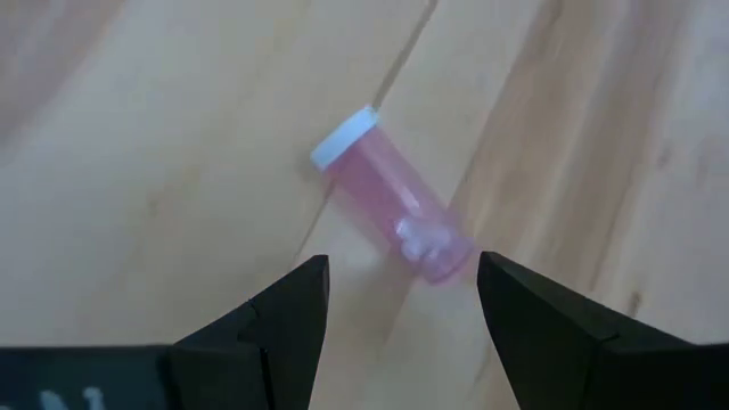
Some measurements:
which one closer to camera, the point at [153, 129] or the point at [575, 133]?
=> point at [153, 129]
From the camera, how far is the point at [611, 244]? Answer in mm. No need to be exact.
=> 175
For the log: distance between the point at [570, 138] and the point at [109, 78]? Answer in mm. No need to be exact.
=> 194
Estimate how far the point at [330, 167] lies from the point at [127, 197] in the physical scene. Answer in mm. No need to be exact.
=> 69
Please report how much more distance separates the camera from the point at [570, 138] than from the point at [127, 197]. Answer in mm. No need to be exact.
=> 56
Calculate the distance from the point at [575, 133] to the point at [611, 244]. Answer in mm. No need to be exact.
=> 56
